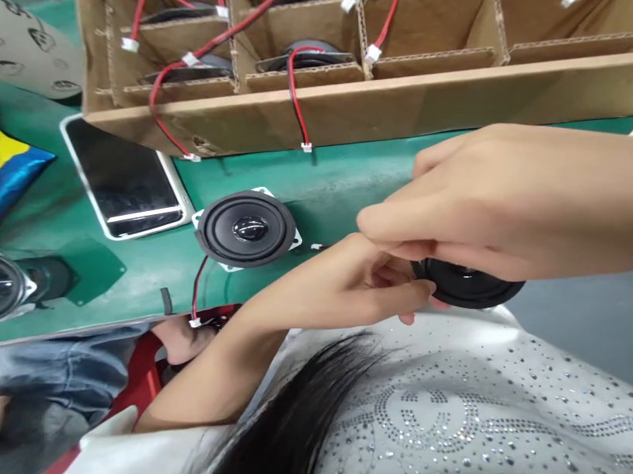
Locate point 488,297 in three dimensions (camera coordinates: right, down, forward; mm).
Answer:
(111, 53, 142)

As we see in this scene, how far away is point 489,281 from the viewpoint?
0.141 meters

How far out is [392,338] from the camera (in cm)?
22.9

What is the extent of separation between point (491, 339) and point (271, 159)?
286 mm

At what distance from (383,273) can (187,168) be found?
0.203 meters

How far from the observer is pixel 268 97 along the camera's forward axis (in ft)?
0.424

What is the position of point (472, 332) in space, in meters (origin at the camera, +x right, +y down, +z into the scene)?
(0.145, 0.119, 0.211)

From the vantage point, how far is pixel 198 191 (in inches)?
8.97

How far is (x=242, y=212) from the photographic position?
0.187 metres

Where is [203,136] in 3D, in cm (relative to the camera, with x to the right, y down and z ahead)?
(-7.6, -9.3, 18.0)

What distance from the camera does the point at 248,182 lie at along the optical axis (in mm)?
217

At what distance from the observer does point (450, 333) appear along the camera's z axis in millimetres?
218

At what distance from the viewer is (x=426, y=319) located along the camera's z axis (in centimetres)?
22.5

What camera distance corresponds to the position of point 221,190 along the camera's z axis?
0.222m
